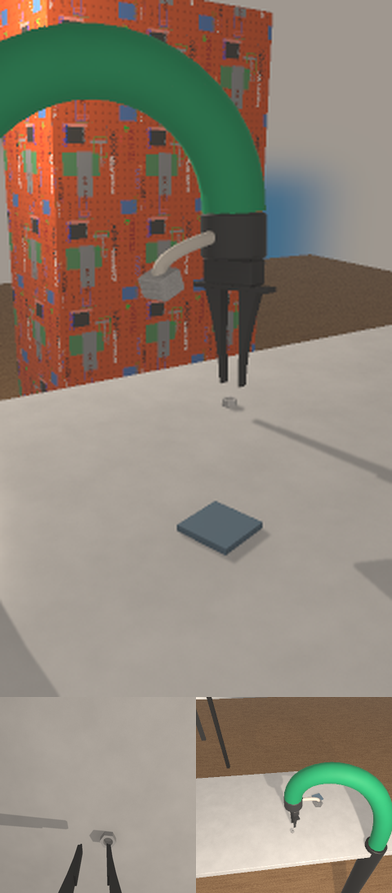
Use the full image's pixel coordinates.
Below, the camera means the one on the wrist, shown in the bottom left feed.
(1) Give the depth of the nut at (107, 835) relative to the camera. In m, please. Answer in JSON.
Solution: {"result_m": 0.164}
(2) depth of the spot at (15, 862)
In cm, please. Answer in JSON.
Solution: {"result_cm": 20.3}
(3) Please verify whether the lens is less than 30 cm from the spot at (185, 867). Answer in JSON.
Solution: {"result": true}
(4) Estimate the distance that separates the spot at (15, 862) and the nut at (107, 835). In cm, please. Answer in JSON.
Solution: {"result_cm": 13.2}
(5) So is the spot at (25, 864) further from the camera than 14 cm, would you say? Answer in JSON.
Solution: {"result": true}
